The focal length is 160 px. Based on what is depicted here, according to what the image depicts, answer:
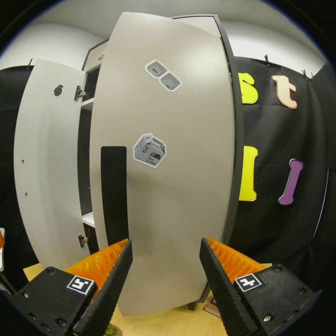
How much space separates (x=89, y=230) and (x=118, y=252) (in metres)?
0.499

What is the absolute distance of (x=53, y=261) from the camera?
32.3cm

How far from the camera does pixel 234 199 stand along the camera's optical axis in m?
0.296

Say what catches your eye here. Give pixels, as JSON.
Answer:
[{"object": "coaster", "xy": [111, 332]}]

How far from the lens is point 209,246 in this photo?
11.7cm

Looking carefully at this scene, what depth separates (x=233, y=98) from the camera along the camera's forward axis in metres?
0.267

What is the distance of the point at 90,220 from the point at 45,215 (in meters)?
0.167

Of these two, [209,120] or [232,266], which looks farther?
[209,120]

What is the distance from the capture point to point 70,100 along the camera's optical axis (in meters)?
0.389

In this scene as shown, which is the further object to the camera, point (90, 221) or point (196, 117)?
point (90, 221)

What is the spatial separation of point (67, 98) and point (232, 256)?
0.575 meters

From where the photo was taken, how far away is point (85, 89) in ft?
1.417

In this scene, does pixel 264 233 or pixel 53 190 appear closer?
pixel 53 190

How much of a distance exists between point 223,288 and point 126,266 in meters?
0.088

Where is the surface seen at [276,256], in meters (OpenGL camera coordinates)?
(0.720, -0.605, -0.658)

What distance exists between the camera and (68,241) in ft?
1.326

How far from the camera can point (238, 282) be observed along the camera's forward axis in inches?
2.29

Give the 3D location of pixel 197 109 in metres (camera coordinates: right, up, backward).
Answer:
(0.054, 0.123, -0.267)
